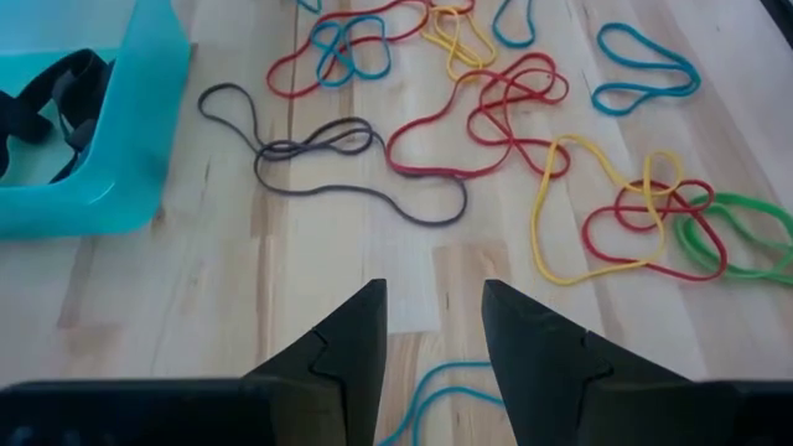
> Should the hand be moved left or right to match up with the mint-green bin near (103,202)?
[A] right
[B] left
B
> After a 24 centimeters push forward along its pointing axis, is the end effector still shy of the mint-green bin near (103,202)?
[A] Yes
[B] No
B
